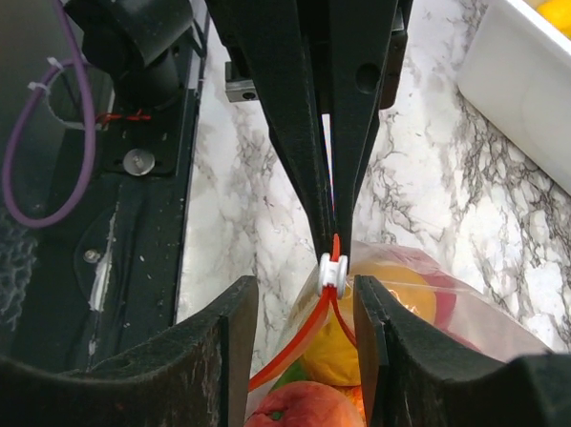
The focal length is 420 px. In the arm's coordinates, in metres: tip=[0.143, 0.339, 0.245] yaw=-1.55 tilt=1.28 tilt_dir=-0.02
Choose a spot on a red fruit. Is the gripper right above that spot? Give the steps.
Red fruit: pixel (304, 424)
Where the gripper would land: (279, 355)
Offset right in the picture ≈ 0.004 m
Offset up in the picture ≈ -0.049 m
Picture right, in the arm's axes = (cos(yaw), sin(yaw)) = (cos(-1.55), sin(-1.55)) = (0.021, -1.000)
Picture up, in the arm's axes = (-sin(yaw), cos(yaw)) = (1.000, 0.021)
Move = offset right * picture right + offset up * picture up = 0.004 * (0.021, -1.000) + (-0.049) * (1.000, 0.021) = (-0.049, -0.005) m
New position = tip + move = (0.143, 0.339) + (-0.049, -0.005) = (0.094, 0.334) m
Length of the move = sqrt((-0.049)^2 + (-0.005)^2) = 0.049 m
Lined up (within 0.02 m)? 0.049 >= 0.02, so no
